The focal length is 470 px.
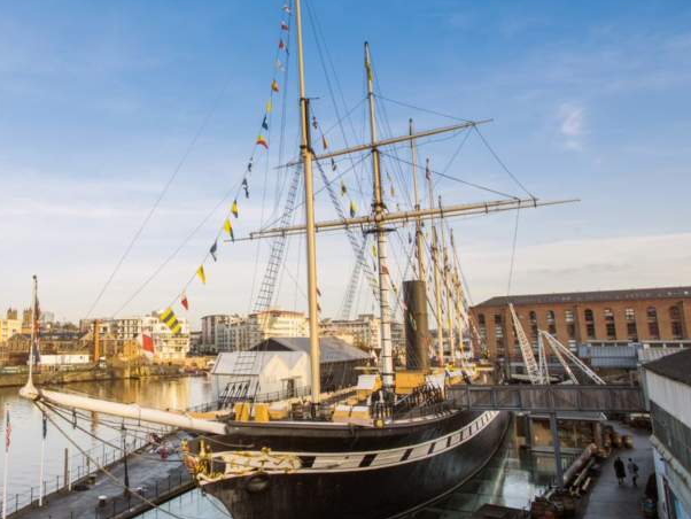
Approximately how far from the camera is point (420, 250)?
30.6m

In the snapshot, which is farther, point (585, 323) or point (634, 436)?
point (585, 323)

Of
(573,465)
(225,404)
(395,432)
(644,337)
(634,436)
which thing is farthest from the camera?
(644,337)

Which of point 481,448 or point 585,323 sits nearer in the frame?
point 481,448

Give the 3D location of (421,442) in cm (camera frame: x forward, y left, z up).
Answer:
(1573, -259, -622)

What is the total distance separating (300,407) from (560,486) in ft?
35.0

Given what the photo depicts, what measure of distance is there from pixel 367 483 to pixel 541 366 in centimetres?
2679

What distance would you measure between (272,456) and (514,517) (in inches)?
329

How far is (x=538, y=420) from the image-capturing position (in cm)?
3364

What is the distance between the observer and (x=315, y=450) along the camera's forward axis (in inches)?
483

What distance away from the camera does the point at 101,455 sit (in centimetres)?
3027

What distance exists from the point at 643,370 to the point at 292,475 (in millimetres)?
13160

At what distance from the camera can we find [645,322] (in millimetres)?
59706

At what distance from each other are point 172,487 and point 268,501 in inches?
431

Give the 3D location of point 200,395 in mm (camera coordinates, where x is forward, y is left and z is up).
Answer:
(69746, 21879, -20525)

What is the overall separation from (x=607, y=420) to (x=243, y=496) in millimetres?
32658

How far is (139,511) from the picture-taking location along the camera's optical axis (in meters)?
17.8

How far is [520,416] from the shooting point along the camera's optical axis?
3813cm

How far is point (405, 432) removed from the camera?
14.3 m

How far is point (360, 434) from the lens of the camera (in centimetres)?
1273

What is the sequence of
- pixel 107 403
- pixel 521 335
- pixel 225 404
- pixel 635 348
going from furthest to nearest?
pixel 635 348 > pixel 521 335 > pixel 225 404 > pixel 107 403

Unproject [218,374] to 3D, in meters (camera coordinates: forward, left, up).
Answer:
(36.55, 10.01, -9.12)
